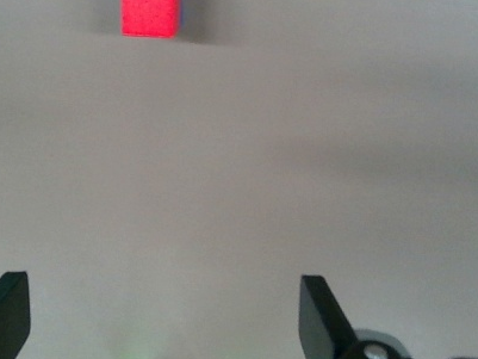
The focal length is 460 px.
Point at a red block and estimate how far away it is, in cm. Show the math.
Location: (150, 2)
Edges: (120, 8), (180, 8)
Size in the image = 180 - 120 = 60 px
Physical size ≈ 5.7 cm
Distance from the camera = focal length × physical size / size in the image = 460 × 5.7 / 60 = 43.7 cm
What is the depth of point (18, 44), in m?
0.541
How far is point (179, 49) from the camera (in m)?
0.530
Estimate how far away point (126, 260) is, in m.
0.633
